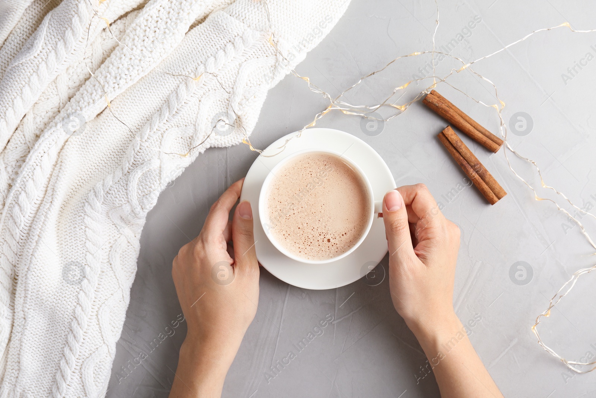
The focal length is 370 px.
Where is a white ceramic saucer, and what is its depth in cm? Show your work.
Pixel: (347, 262)
Edges: (317, 289), (325, 129)
Apparent span = √((325 − 317)² + (289 − 129)²) = 160 px
Physical span ≈ 15.5 cm
Distance = focal length × physical span / apparent span = 370 × 15.5 / 160 = 35.8 cm
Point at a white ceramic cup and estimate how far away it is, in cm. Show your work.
Pixel: (272, 224)
Edges: (259, 209), (381, 201)
Apparent span = √((381 − 259)² + (209 − 201)²) = 122 px
Physical span ≈ 10.7 cm
Distance = focal length × physical span / apparent span = 370 × 10.7 / 122 = 32.5 cm
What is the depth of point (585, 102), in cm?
39.6
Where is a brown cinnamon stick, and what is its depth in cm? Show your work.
Pixel: (462, 121)
Edges: (427, 95), (499, 148)
Apparent span = √((499 − 427)² + (148 − 95)²) = 89 px
Physical span ≈ 9.3 cm
Distance = focal length × physical span / apparent span = 370 × 9.3 / 89 = 38.7 cm
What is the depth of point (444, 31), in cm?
39.7
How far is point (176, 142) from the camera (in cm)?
37.1
